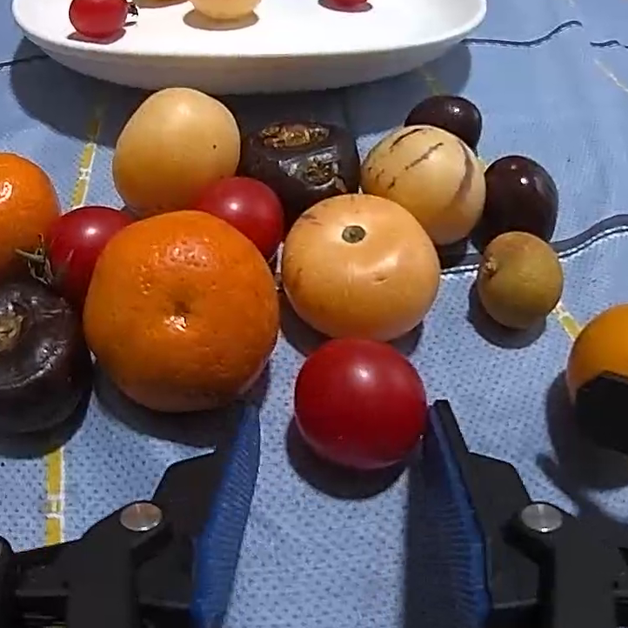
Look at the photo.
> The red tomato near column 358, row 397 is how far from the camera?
Roughly 109 millimetres from the viewpoint.
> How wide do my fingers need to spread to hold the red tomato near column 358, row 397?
Approximately 29 millimetres.
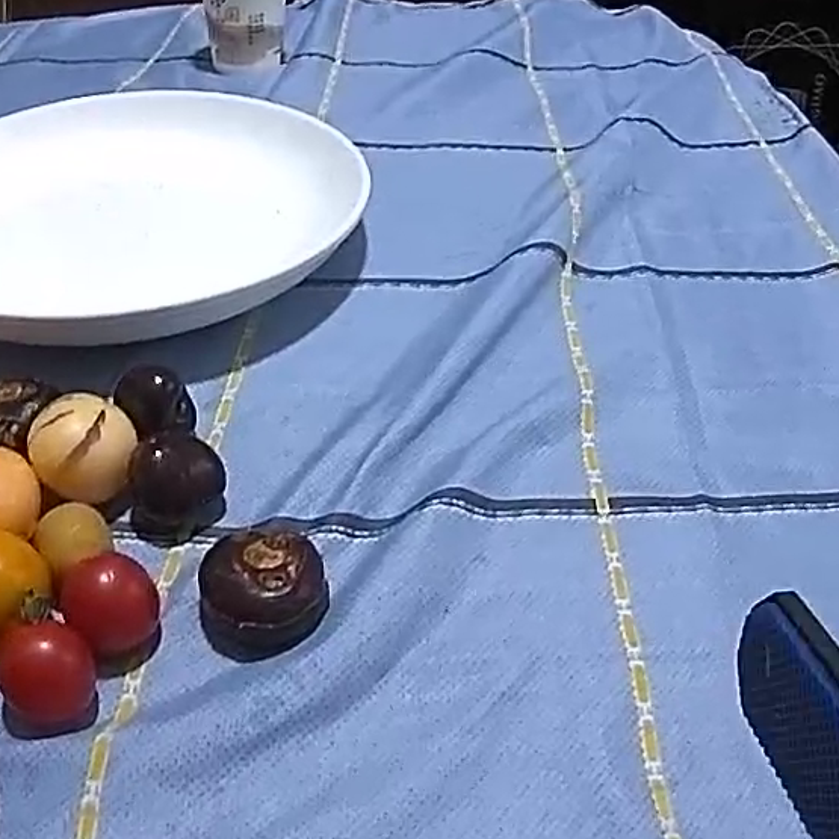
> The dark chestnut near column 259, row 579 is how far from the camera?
Roughly 271 millimetres from the viewpoint.
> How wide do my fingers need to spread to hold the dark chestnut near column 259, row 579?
Approximately 39 millimetres.
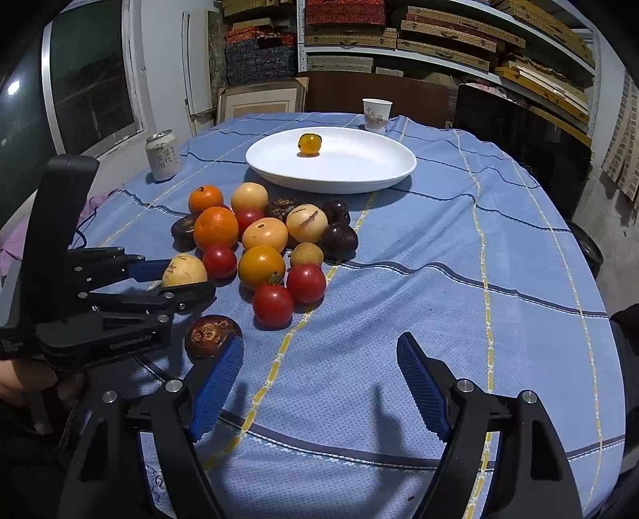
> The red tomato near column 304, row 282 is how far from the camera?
Roughly 176 millimetres from the viewpoint.
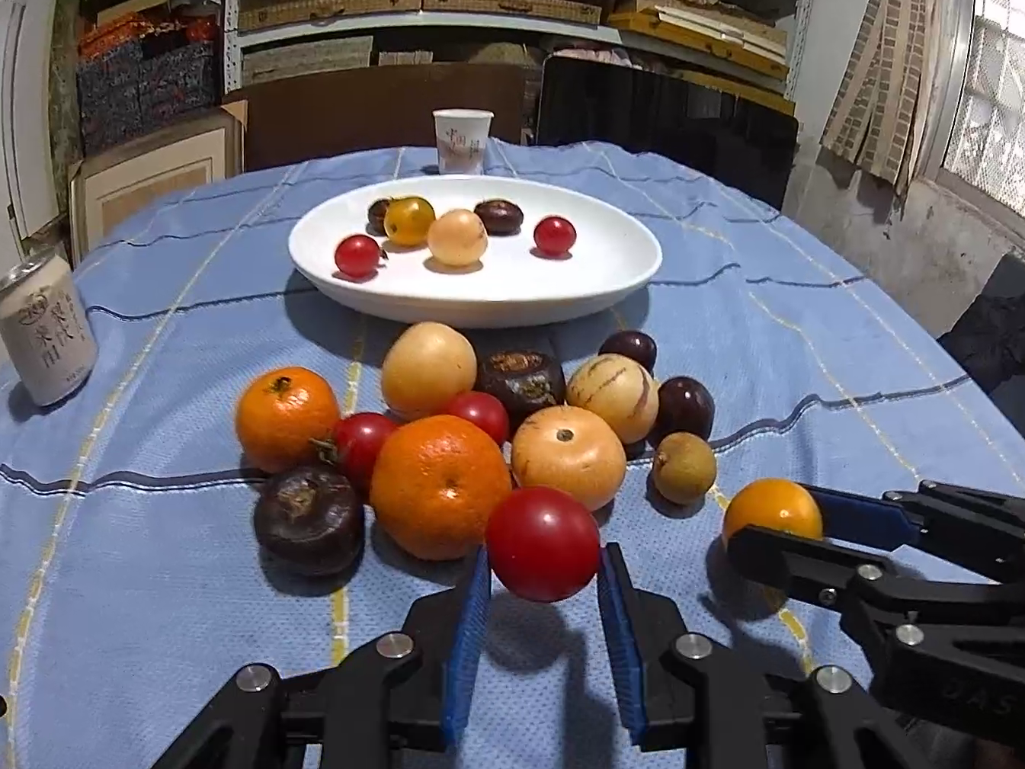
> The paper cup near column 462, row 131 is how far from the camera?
Roughly 452 millimetres from the viewpoint.
